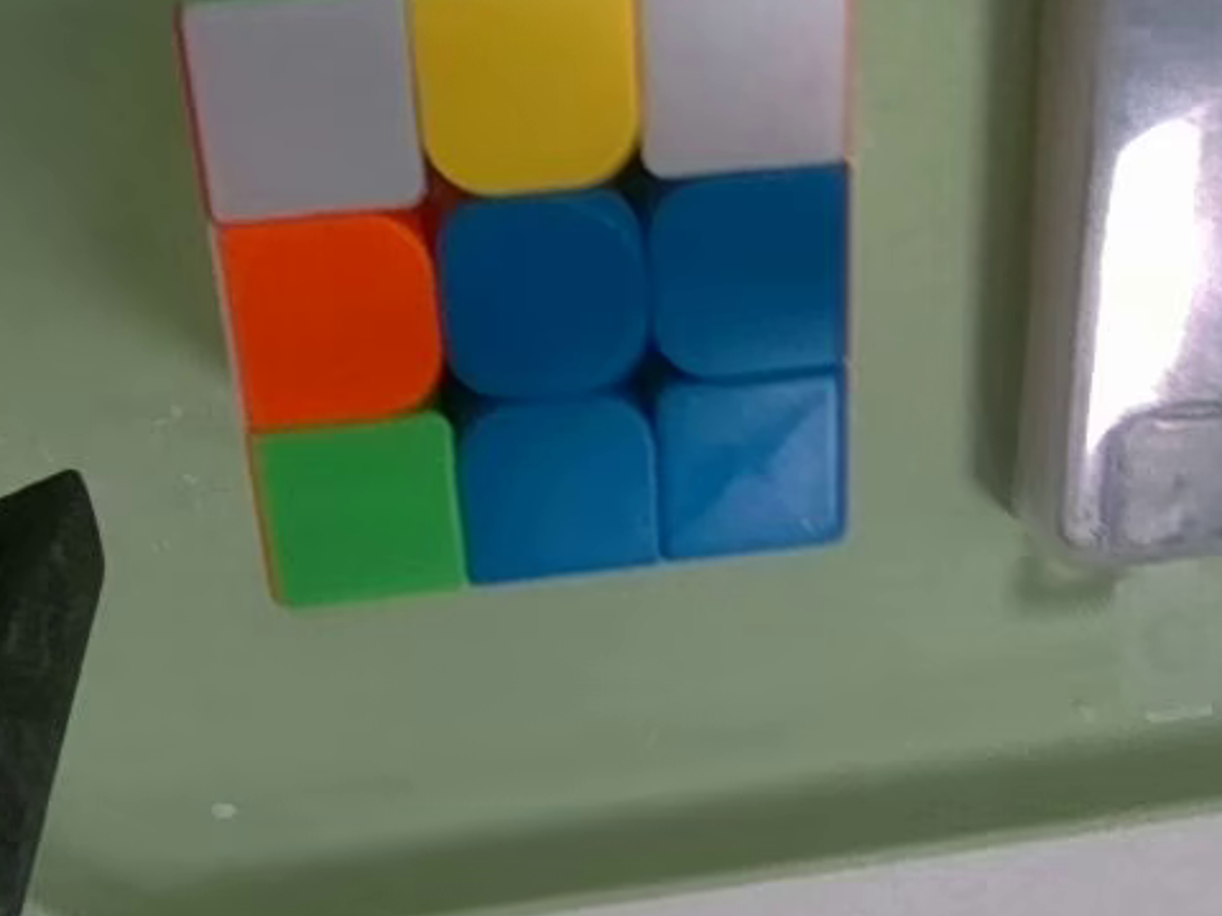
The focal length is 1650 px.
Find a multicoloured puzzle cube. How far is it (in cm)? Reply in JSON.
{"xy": [529, 95], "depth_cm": 13.6}
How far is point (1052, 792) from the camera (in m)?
0.24
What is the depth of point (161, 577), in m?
0.21
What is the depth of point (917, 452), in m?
0.22
